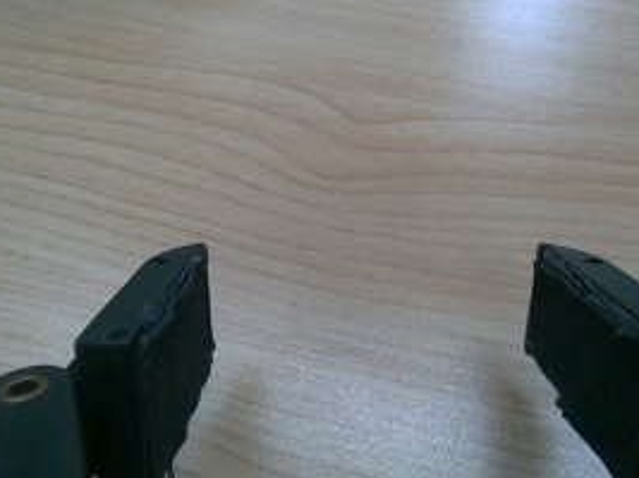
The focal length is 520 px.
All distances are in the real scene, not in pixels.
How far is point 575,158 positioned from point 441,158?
0.038 meters

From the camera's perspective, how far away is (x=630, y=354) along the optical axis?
0.222 ft

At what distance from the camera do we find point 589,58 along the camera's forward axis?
17.2 cm

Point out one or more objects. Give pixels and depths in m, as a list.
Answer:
- tabletop [357,115]: 0.164 m

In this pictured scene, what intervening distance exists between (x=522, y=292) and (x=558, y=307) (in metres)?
0.042

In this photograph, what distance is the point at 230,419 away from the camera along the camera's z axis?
113 mm

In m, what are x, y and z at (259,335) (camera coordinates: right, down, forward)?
(-0.014, 0.023, 0.124)

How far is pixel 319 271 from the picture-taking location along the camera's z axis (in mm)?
133

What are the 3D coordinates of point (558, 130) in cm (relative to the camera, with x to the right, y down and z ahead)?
(7.2, -3.3, 15.5)

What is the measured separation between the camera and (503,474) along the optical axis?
10.3 cm

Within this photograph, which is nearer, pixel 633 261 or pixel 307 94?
pixel 633 261

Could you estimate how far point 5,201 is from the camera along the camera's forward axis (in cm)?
15.4

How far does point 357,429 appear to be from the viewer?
11.0 centimetres

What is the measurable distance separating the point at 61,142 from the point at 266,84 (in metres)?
0.069

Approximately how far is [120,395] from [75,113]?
13.7 centimetres

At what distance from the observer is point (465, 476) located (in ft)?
0.339

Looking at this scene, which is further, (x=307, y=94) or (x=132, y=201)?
(x=307, y=94)

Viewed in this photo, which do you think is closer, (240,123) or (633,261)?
(633,261)
